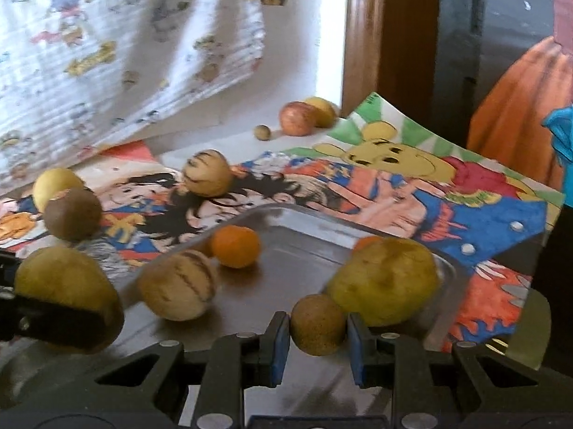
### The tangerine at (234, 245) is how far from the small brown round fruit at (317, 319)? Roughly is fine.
13 centimetres

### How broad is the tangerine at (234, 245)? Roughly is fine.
4 centimetres

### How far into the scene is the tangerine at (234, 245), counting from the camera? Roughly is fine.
25 centimetres

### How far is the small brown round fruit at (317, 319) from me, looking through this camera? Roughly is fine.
14 centimetres

